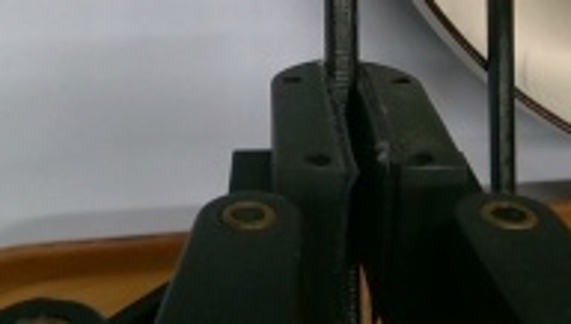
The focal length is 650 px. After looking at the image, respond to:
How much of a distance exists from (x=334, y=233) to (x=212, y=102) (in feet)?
0.259

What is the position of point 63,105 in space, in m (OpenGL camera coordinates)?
(-0.048, 0.012, -0.141)

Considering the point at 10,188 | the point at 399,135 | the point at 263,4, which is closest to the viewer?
the point at 399,135

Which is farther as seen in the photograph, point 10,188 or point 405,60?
point 405,60

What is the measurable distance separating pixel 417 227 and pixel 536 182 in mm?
106

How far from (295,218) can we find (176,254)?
0.067 metres

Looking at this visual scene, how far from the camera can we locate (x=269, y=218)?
0.236 feet

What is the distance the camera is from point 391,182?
0.257 feet

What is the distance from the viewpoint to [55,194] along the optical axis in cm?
13.8

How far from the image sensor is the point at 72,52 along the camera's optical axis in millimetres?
142

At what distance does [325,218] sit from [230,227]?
0.013 metres

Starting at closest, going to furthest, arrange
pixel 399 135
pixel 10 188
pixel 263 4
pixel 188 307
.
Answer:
1. pixel 188 307
2. pixel 399 135
3. pixel 10 188
4. pixel 263 4

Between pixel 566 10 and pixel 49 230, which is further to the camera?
pixel 566 10

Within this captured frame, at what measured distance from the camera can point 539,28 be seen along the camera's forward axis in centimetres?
17.2

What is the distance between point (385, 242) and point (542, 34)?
11.7cm

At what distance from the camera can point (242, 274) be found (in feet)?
0.209

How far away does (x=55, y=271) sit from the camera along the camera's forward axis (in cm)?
12.8

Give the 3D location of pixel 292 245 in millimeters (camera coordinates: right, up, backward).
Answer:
(1, -9, -68)

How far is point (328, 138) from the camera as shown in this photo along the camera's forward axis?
0.085m

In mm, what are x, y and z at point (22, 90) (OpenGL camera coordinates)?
(-56, 15, -138)

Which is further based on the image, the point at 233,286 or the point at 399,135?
the point at 399,135

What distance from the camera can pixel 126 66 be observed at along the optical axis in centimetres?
14.6
